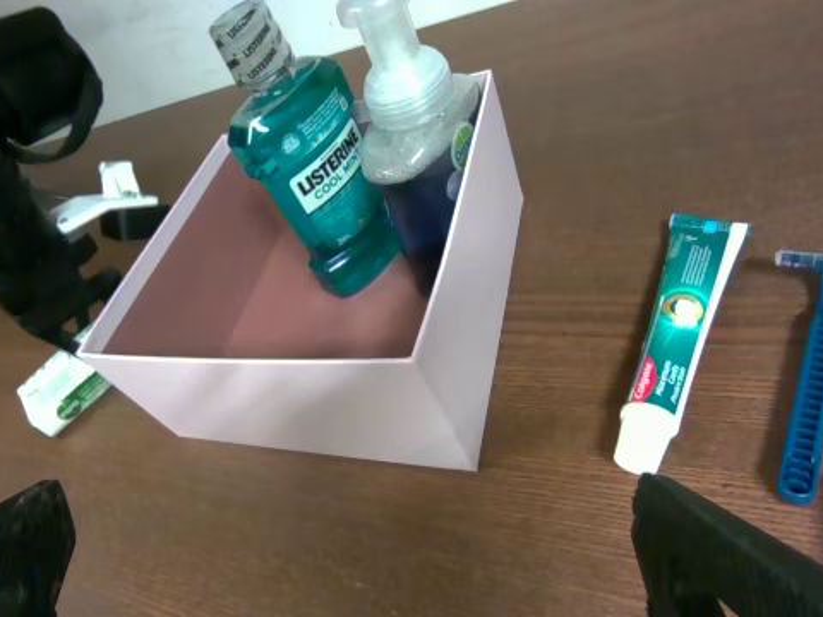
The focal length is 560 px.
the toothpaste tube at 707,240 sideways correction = Right by 18 cm
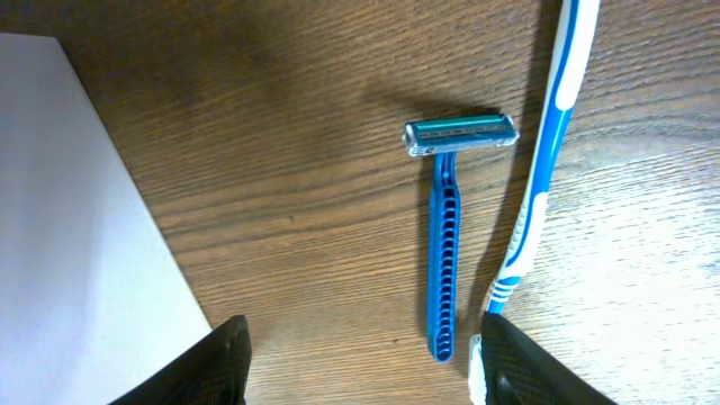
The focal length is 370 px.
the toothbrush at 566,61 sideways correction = Right by 7 cm
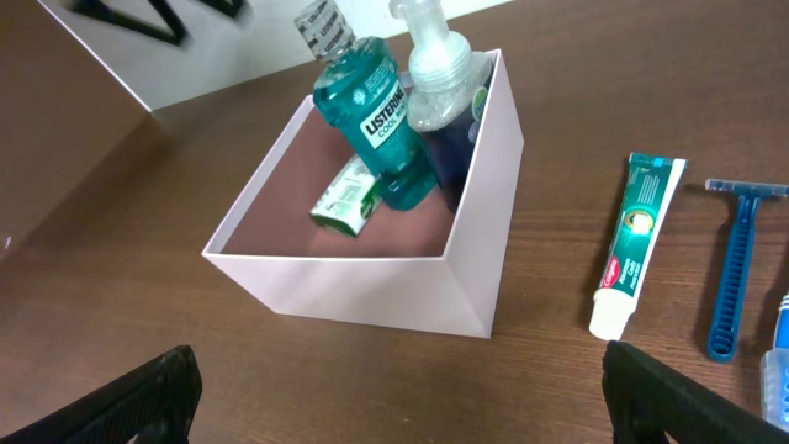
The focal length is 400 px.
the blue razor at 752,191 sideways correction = Right by 21 cm
